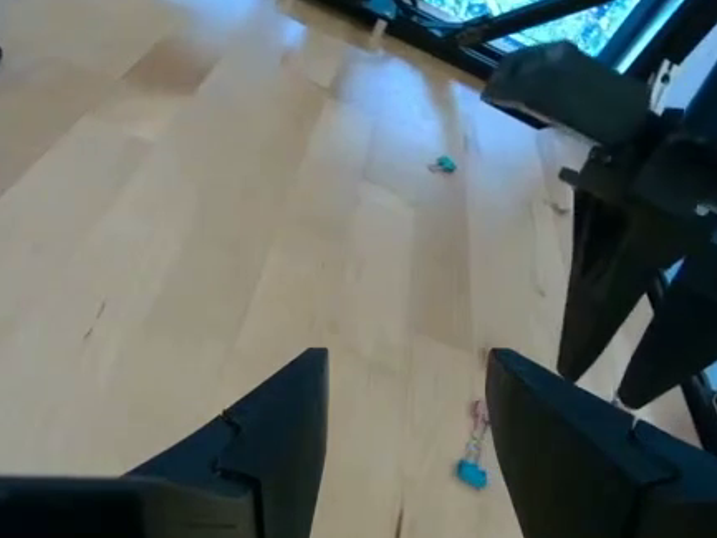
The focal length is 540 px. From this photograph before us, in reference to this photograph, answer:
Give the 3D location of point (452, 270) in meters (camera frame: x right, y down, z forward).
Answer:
(0.067, 0.001, 0.389)

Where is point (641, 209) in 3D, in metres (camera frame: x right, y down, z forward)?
(0.095, -0.020, 0.182)

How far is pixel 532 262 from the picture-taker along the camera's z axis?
17.23 inches

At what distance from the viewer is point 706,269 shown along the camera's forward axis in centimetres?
21.3

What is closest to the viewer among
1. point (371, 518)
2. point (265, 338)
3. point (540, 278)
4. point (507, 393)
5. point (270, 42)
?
point (507, 393)

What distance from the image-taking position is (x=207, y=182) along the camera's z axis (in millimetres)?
342

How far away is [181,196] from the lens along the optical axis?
32.4 cm

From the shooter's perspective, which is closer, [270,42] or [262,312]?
[262,312]

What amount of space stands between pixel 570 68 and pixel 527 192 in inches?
14.30

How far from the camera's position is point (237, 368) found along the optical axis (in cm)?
26.5

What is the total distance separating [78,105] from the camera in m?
0.339

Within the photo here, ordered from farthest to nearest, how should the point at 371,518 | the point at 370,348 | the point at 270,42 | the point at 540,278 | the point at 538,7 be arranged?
1. the point at 538,7
2. the point at 270,42
3. the point at 540,278
4. the point at 370,348
5. the point at 371,518

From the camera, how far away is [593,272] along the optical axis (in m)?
0.206

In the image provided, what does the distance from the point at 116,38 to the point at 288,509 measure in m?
0.428

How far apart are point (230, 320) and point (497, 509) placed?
0.171m

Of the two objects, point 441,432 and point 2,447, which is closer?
point 2,447

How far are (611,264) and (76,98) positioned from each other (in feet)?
1.081

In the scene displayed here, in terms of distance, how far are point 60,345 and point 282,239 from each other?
0.471ft

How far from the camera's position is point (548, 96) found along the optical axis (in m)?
0.159

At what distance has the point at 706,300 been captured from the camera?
0.209 m

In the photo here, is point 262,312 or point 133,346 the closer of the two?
point 133,346

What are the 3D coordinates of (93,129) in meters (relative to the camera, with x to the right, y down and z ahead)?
(-0.165, -0.087, 0.330)
